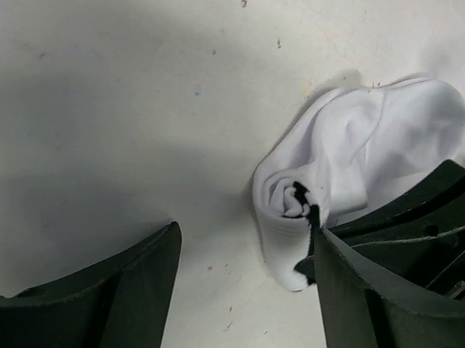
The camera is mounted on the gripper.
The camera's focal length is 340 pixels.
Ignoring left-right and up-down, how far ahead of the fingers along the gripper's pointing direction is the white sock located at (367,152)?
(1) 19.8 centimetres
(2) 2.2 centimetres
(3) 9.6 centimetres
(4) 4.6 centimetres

(3) 9.6 centimetres

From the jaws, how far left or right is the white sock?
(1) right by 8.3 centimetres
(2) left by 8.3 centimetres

(1) right by 8.3 centimetres

